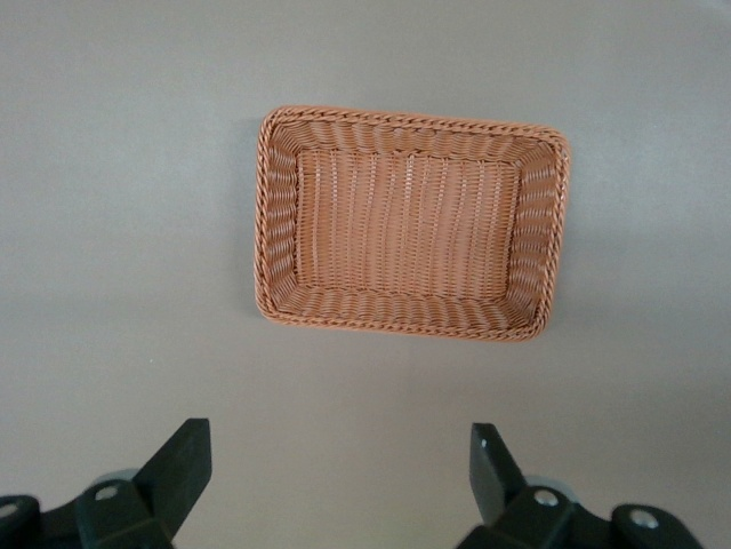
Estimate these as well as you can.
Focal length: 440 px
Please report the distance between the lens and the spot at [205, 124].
About 53.6 centimetres
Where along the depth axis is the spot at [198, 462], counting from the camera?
About 14.0 centimetres
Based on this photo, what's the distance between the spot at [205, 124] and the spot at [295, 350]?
About 30.5 centimetres
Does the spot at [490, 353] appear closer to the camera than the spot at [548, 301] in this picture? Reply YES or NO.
NO
